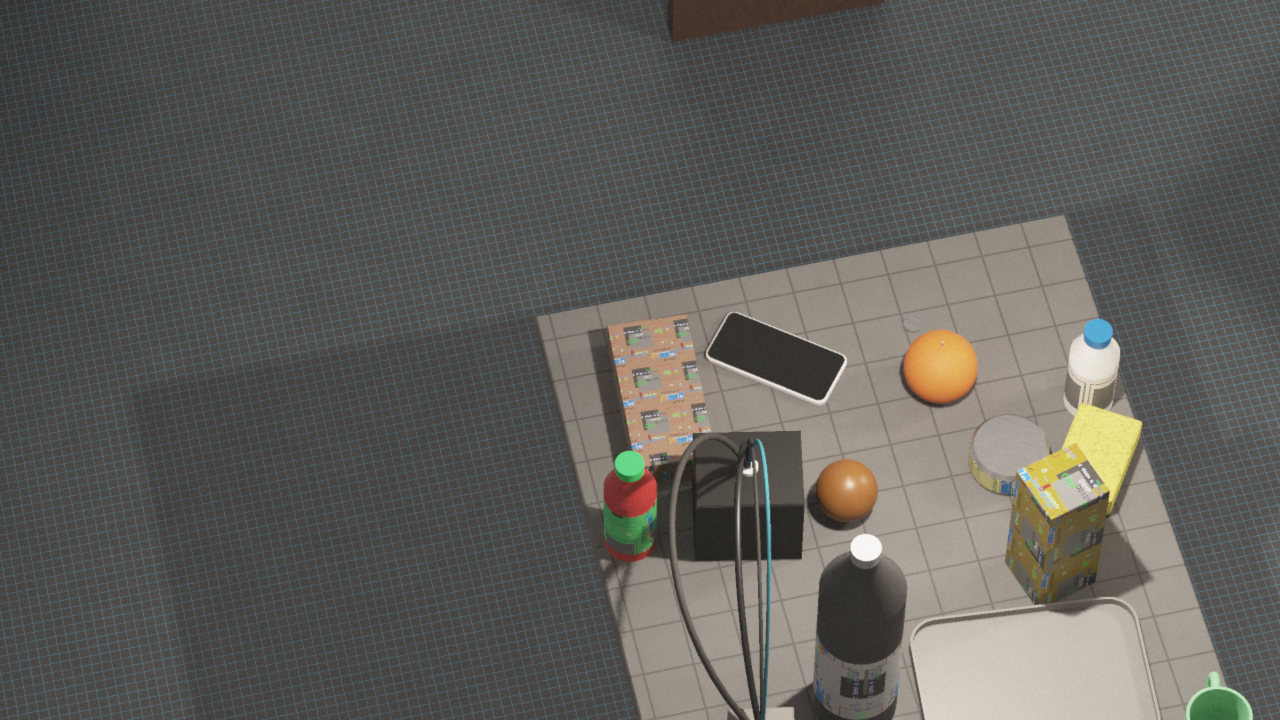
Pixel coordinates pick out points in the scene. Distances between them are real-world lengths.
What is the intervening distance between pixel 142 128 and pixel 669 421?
153.8 cm

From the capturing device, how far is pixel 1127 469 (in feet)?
15.444

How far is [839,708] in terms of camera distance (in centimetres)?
449.2

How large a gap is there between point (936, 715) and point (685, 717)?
0.260 m

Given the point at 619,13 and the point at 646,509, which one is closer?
the point at 646,509

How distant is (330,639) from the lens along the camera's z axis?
5.572 metres

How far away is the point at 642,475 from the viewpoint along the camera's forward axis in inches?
178.99

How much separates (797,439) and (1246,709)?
54.7cm

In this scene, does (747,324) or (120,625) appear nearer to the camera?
(747,324)

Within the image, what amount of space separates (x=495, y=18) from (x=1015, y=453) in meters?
1.652

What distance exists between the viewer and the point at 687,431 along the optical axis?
4695mm

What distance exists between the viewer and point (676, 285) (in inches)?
230.95

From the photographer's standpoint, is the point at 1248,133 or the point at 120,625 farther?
the point at 1248,133

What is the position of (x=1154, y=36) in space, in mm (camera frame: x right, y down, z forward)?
(713, -448, 6090)

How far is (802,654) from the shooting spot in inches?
180.75

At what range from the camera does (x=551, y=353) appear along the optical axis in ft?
15.740

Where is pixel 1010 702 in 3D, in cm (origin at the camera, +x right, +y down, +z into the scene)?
(38.4, 35.5, 455.6)
